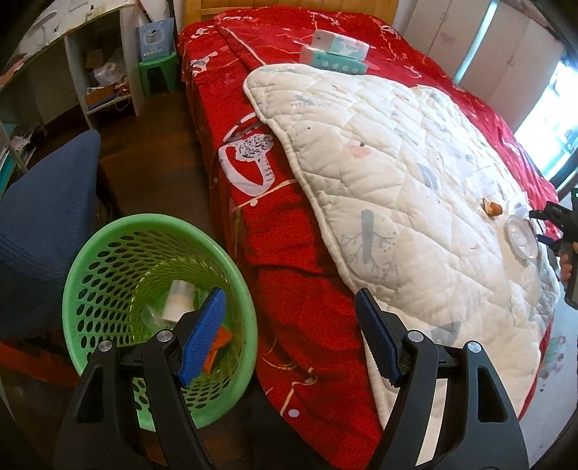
Q1. Could you estimate how much farther the green stool seen at (170, 65) is from the camera than the green basket seen at (108, 253)?
A. 746 millimetres
B. 1431 millimetres
A1. A

Q2. In this picture, how far from the camera is the white cup seen at (179, 302)?
A. 376 millimetres
B. 814 millimetres
A2. A

Q3. Which of the spot at pixel (435, 135) or the spot at pixel (144, 85) is the shorter distance from the camera?
A. the spot at pixel (435, 135)
B. the spot at pixel (144, 85)
A3. A

Q4. How far does the spot at pixel (234, 286) lie from the point of view of this shot?
A. 155 millimetres
B. 231 millimetres
A4. B

Q5. For this image, determine the depth of the spot at pixel (293, 320).
A. 400 millimetres
B. 226 millimetres
A5. B

Q6. camera to the spot at pixel (414, 182) longer than camera to the spot at pixel (174, 275)?
A. No
B. Yes
A6. A

Q7. distance from camera to the spot at pixel (198, 164)?
A. 563 millimetres
B. 885 millimetres
C. 2189 millimetres
D. 1392 millimetres
A7. B

Q8. Based on this photo, what's the distance between the white cup seen at (179, 302) and the green basket seen at (108, 253)?
A. 81 millimetres
B. 177 millimetres
C. 55 millimetres
D. 120 millimetres
A8. B

